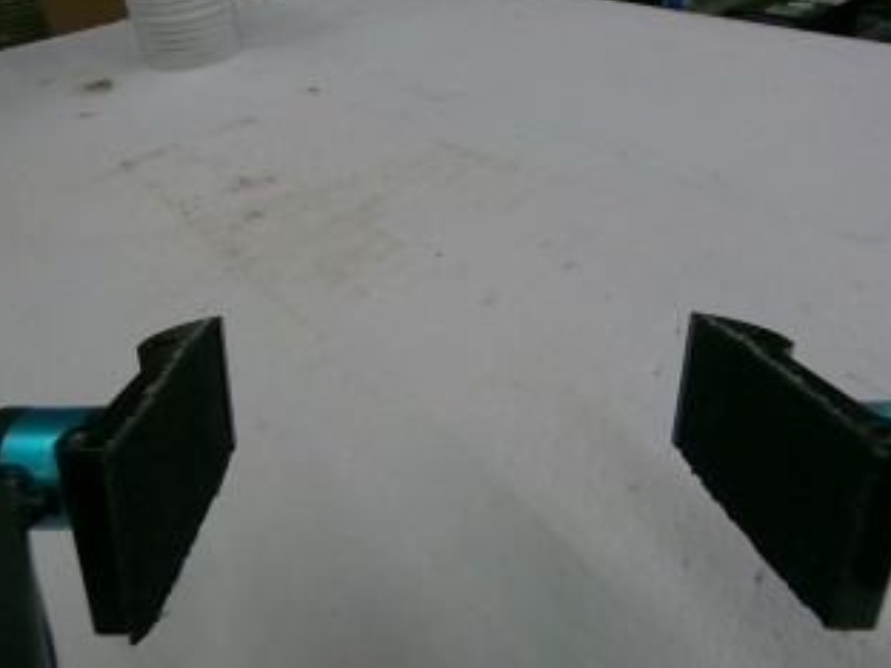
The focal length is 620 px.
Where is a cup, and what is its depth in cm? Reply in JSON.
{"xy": [181, 18], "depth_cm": 39.9}
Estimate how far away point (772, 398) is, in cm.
7.9
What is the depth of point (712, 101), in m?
0.299
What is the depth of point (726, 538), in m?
0.130
